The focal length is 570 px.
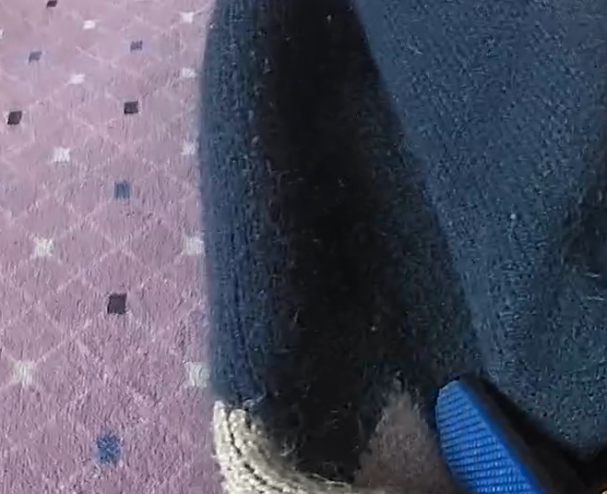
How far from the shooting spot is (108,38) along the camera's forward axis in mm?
266

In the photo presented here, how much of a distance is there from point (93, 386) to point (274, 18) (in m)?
0.117

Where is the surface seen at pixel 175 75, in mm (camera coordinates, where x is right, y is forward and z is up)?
(-58, 252, 80)

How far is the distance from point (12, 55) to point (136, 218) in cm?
13.3

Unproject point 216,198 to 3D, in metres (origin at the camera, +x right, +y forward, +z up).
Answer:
(-0.017, 0.114, 0.010)

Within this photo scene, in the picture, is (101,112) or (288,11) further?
(101,112)

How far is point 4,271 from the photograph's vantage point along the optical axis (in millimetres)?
178

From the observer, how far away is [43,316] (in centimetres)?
17.0

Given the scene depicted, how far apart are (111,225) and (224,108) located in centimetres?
9.2

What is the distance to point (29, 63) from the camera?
0.818ft

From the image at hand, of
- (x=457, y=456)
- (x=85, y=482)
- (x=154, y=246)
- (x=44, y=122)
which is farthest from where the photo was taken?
(x=44, y=122)

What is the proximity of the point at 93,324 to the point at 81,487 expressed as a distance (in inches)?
2.11

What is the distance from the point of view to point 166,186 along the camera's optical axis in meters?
0.210

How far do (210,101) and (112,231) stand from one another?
0.287 feet

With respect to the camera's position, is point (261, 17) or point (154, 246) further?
point (154, 246)

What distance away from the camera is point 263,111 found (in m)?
0.124

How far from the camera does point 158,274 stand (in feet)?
0.609

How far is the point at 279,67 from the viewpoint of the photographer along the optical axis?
0.136 metres

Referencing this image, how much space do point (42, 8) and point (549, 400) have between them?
1.015 ft

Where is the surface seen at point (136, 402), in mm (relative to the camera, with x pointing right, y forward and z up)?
(-47, 157, -46)

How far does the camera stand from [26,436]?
0.472ft

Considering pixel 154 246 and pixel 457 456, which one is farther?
pixel 154 246

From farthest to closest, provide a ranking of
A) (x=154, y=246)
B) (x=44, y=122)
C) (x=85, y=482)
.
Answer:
1. (x=44, y=122)
2. (x=154, y=246)
3. (x=85, y=482)
